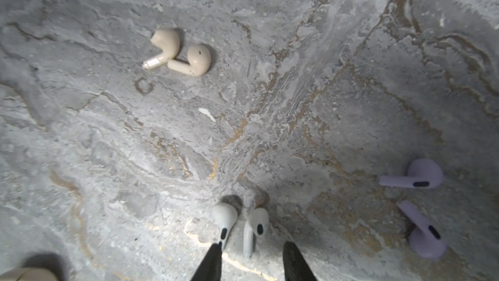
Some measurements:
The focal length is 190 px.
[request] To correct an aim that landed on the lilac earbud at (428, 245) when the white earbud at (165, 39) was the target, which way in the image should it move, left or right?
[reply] left
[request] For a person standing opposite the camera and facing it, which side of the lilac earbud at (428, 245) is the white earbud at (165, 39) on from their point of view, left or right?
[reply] right
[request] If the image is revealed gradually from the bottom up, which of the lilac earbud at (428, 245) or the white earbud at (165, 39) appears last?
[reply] the white earbud
